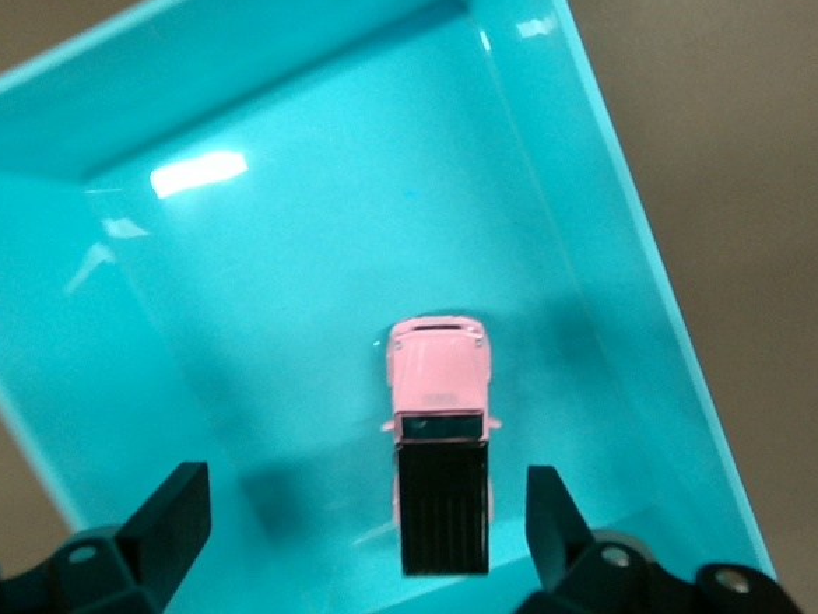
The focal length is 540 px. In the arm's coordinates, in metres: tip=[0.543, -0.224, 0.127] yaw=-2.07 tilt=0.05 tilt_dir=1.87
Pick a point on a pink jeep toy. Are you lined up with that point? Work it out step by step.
Pink jeep toy: pixel (438, 432)
Spot straight below the gripper: (392, 369)
Offset right in the picture ≈ 0.022 m
Offset up in the picture ≈ -0.027 m
Picture right, in the arm's axes = (cos(yaw), sin(yaw)) = (cos(-2.07), sin(-2.07)) = (-0.479, -0.878)
Picture up, in the arm's axes = (-sin(yaw), cos(yaw)) = (0.878, -0.479)
Move = offset right × picture right + offset up × picture up = 0.022 × (-0.479, -0.878) + (-0.027) × (0.878, -0.479) = (-0.034, -0.006) m
Target = tip + move = (0.543, -0.224) + (-0.034, -0.006) = (0.509, -0.230) m
Distance to move = √((-0.034)² + (-0.006)²) = 0.035 m
Lined up (within 0.02 m)? 0.035 ≥ 0.02, so no
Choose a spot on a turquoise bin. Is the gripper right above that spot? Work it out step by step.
Turquoise bin: pixel (614, 223)
Spot straight below the gripper: (392, 369)
Offset right in the picture ≈ 0.085 m
Offset up in the picture ≈ 0.074 m
Picture right, in the arm's axes = (cos(yaw), sin(yaw)) = (cos(-2.07), sin(-2.07)) = (-0.479, -0.878)
Picture up, in the arm's axes = (-sin(yaw), cos(yaw)) = (0.878, -0.479)
Move = offset right × picture right + offset up × picture up = 0.085 × (-0.479, -0.878) + 0.074 × (0.878, -0.479) = (0.024, -0.110) m
Target = tip + move = (0.543, -0.224) + (0.024, -0.110) = (0.567, -0.334) m
Distance to move = √(0.024² + (-0.110)²) = 0.113 m
Lined up (within 0.02 m)? 0.113 ≥ 0.02, so no
